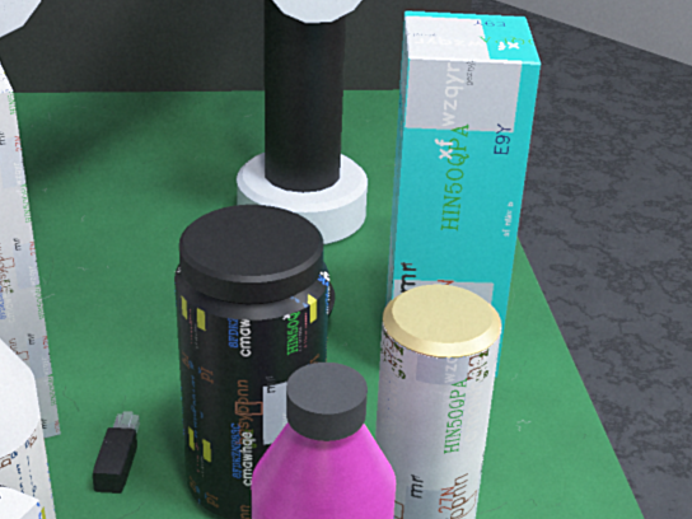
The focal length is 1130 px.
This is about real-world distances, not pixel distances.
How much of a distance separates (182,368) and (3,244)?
105 mm

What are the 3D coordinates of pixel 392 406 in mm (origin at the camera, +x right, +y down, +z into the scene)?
(21, 66, 510)

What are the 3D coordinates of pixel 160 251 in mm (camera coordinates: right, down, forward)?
(-127, -6, 783)

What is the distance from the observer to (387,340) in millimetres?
498

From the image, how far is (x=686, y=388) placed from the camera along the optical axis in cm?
215.0

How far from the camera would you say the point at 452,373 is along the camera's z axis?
487 millimetres

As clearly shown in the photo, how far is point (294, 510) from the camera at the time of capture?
0.422m

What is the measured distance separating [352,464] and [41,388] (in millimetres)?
244

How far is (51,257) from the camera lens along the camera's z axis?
2.531ft

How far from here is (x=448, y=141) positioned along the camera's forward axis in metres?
0.592

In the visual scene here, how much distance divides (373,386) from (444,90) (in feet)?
0.618

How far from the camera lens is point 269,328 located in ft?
1.650

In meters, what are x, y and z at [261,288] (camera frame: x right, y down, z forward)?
(-0.037, 0.012, 0.494)

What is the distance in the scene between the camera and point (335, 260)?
30.74 inches

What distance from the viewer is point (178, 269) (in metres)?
0.527
